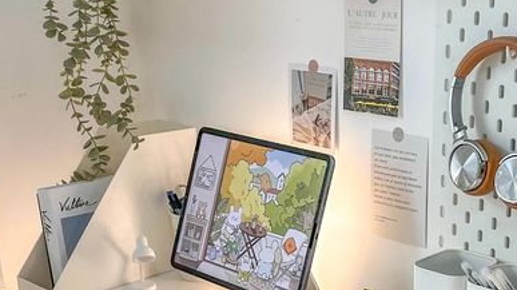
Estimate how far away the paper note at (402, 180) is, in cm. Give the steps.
Opposite edges: (399, 127), (399, 243)
Physical size ≈ 18.5 cm
Size in the image = 243 − 127 = 116 px
Focal length ≈ 950 px
Depth = focal length × physical size / size in the image = 950 × 18.5 / 116 = 151.5 cm
